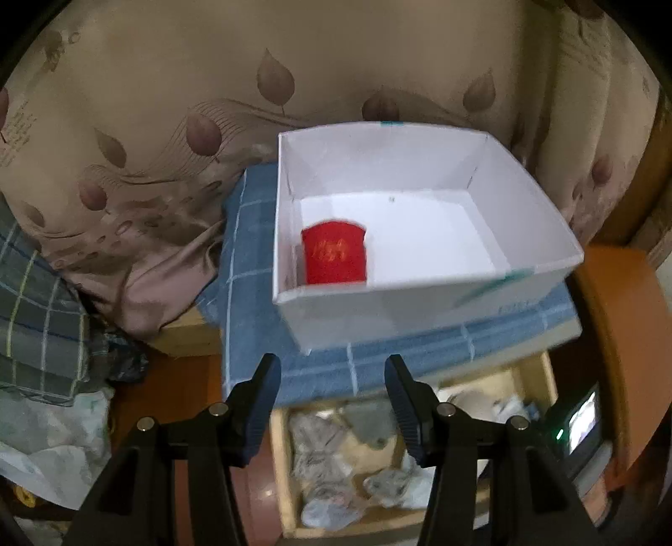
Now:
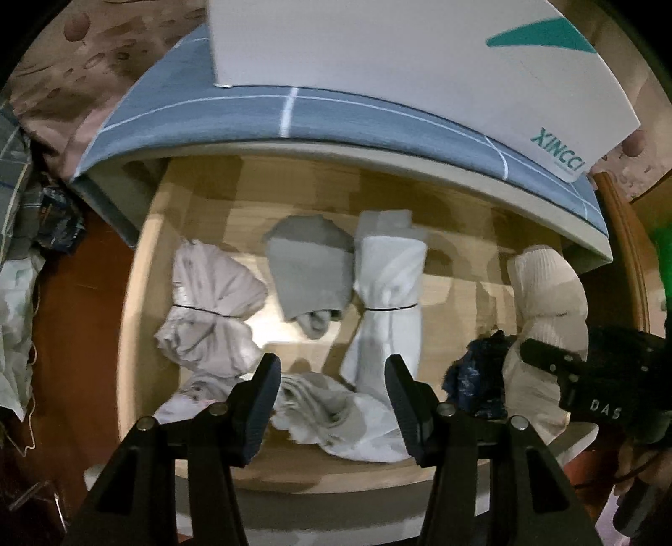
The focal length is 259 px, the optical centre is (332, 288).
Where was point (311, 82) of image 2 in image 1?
[356, 341]
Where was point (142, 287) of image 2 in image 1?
[283, 453]
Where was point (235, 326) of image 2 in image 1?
[338, 457]
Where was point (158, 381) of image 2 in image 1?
[298, 494]
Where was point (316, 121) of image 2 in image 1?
[367, 380]
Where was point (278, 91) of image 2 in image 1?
[340, 356]
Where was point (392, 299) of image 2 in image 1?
hidden
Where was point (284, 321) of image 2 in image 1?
[359, 445]
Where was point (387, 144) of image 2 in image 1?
hidden
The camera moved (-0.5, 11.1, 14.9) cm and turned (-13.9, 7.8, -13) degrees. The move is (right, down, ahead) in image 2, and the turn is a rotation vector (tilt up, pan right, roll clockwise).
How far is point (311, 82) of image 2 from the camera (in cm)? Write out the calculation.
In image 1: (356, 341)
Lens distortion: too large to triangulate
Estimated depth ≈ 11.3 cm
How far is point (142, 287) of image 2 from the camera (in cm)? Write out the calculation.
In image 1: (283, 453)
Lens distortion: too large to triangulate
Estimated depth ≈ 14.0 cm
